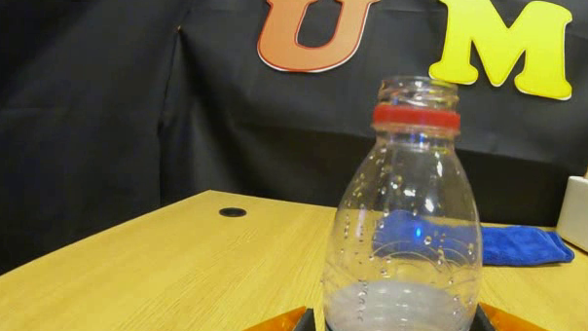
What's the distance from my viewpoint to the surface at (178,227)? approximately 18.6 inches
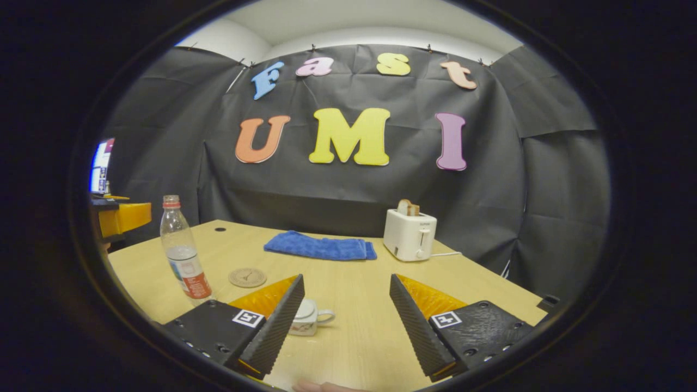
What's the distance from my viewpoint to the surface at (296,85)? approximately 30.4 inches
